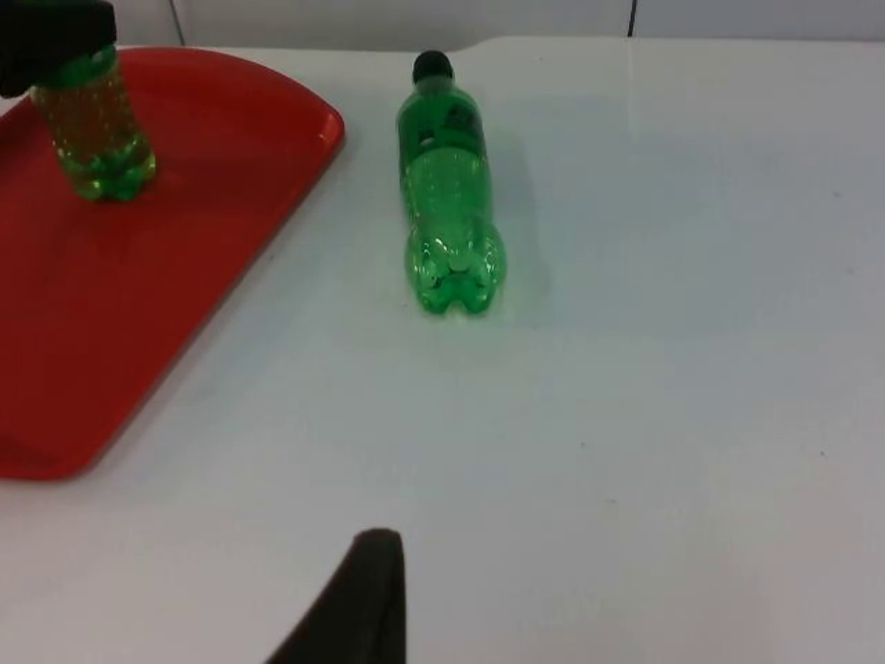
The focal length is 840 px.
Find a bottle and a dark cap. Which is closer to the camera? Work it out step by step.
Bottle: pixel (457, 263), depth: about 47.8 cm
Dark cap: pixel (432, 62), depth: about 62.2 cm
Compare the depths: 47.8 < 62.2
Answer: bottle
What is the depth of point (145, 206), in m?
0.590
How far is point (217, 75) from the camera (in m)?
0.657
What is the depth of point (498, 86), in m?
0.672
